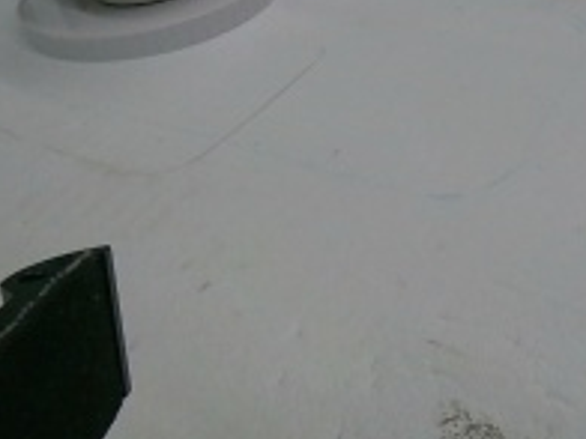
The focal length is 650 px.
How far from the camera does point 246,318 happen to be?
0.220 m

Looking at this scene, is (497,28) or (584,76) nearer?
(584,76)

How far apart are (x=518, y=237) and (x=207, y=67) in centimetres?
20.9

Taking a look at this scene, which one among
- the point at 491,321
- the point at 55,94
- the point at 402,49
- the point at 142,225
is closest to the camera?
the point at 491,321

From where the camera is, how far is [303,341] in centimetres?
20.8

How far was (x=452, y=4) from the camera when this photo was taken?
0.379 m

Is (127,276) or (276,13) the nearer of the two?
(127,276)

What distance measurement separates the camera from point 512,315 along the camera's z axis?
201 millimetres

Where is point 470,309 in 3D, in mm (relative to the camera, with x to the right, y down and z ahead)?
(58, 29, 206)

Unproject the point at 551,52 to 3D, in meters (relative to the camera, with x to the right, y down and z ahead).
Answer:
(0.131, -0.085, 0.320)

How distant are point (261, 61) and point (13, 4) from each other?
23.4 cm

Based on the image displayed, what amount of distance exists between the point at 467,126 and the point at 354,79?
0.073m

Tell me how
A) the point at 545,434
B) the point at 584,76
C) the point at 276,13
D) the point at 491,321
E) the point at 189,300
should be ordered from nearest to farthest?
the point at 545,434 < the point at 491,321 < the point at 189,300 < the point at 584,76 < the point at 276,13

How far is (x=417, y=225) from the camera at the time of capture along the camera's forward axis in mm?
241

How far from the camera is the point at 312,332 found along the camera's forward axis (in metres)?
0.210

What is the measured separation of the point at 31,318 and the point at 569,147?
238 millimetres

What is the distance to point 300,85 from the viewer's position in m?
0.334

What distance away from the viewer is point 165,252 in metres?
0.254

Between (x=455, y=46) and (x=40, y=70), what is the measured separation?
239mm

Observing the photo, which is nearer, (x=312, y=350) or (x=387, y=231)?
(x=312, y=350)

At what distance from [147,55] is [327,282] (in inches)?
8.71

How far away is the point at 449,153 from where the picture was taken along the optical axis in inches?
10.64

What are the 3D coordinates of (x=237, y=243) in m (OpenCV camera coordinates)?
(-0.020, 0.009, 0.250)
